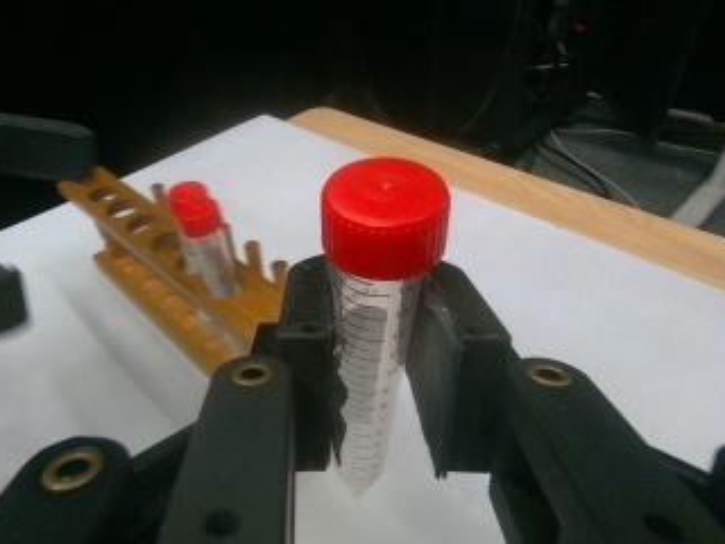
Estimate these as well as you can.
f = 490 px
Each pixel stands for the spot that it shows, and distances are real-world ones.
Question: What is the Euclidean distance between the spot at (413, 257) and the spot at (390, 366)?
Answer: Approx. 2.8 centimeters

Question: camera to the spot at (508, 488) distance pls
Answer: Approx. 7.2 centimeters

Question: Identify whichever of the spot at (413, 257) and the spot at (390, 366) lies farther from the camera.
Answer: The spot at (390, 366)

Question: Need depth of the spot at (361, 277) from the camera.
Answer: Approx. 7.2 centimeters

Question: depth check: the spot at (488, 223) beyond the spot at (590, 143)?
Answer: No

